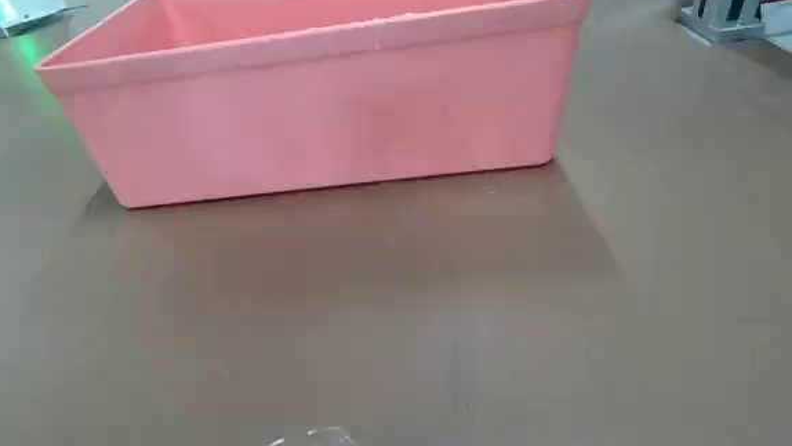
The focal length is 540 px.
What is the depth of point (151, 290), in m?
0.30
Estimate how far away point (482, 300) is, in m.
0.26
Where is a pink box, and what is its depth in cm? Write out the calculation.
Pixel: (300, 75)
Edge pixels: (60, 101), (576, 46)
Size in pixels = √((576 − 60)² + (101 − 46)²) = 519 px
Physical size ≈ 30.1 cm
Depth = focal length × physical size / size in pixels = 540 × 30.1 / 519 = 31.3 cm
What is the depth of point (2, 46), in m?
0.87
